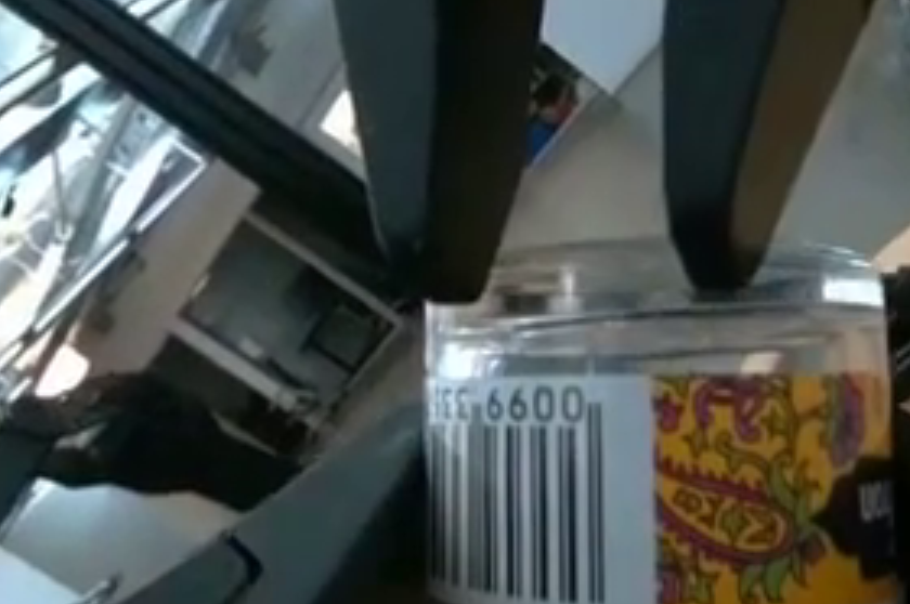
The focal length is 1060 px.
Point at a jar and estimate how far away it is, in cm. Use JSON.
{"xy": [667, 595], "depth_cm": 7.8}
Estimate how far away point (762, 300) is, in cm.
8.5
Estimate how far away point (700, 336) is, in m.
0.082
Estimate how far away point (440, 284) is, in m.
0.104
